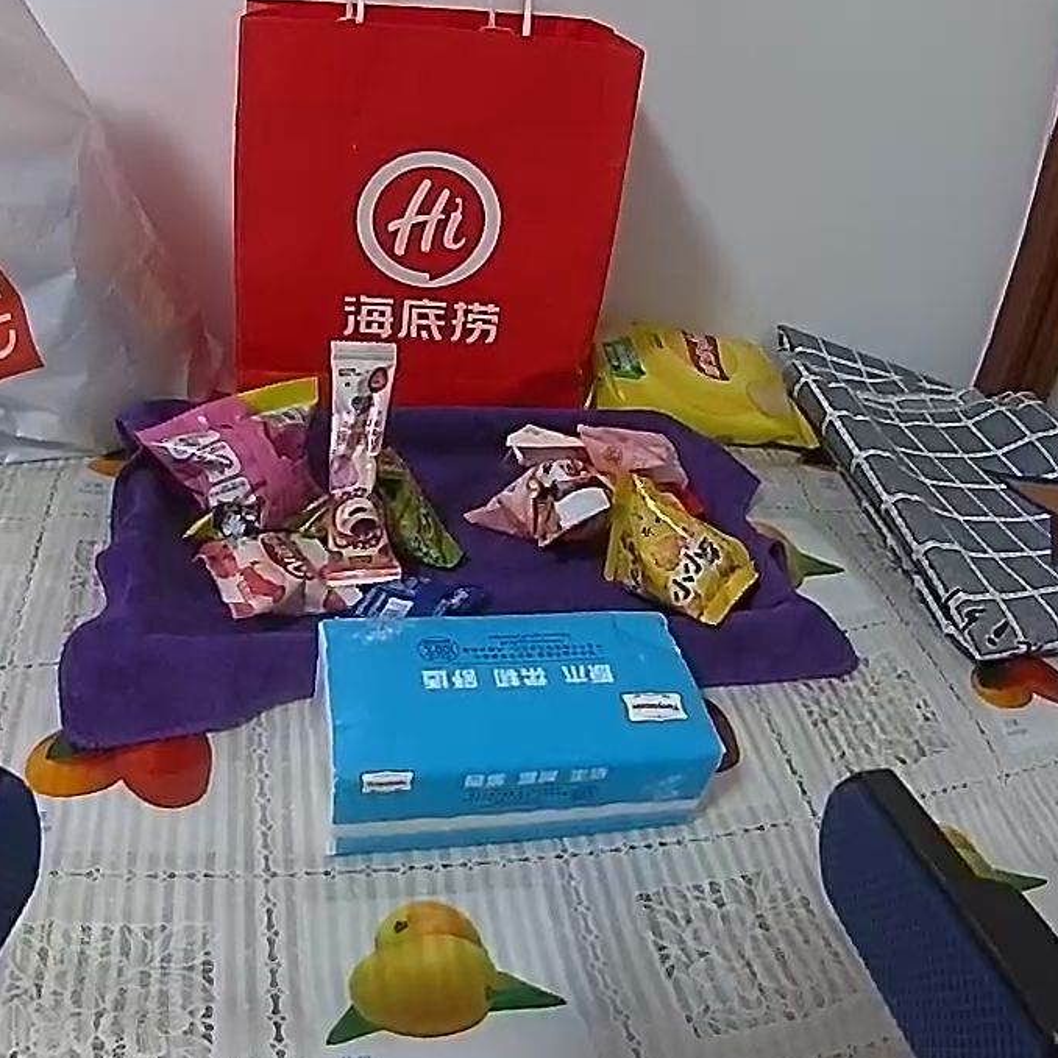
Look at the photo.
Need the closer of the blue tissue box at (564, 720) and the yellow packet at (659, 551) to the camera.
blue tissue box
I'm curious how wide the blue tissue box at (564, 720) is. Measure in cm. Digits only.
9.2
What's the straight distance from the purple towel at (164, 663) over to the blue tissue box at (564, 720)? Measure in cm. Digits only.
17.3
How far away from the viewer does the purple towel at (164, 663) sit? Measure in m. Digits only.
0.405
